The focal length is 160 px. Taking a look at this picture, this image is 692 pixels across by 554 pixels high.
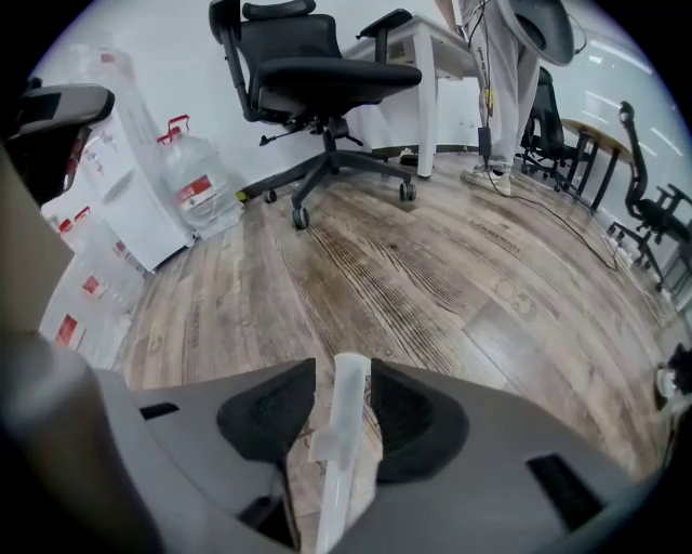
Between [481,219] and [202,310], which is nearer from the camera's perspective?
[202,310]

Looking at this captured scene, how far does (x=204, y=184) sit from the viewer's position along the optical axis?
1.569 ft

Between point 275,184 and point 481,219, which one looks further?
point 275,184

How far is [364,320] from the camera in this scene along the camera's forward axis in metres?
0.262

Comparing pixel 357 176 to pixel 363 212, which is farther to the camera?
pixel 357 176

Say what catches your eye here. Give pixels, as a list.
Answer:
- black office chair [314,76]

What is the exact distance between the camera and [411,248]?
357 mm

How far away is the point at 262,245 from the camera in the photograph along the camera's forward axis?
46.4cm

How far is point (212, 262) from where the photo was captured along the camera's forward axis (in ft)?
1.502

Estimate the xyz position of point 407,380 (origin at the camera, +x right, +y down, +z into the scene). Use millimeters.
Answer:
(30, 48, 70)

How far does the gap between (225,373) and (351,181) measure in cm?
86.9

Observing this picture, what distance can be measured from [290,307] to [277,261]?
0.516ft

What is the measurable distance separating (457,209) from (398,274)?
1.241 ft

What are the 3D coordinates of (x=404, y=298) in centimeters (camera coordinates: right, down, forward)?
(10.4, 2.7, 27.7)

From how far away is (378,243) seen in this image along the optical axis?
383mm

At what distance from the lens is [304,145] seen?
78.3 centimetres

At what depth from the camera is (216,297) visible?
0.350 m

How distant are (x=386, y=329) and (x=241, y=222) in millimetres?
724
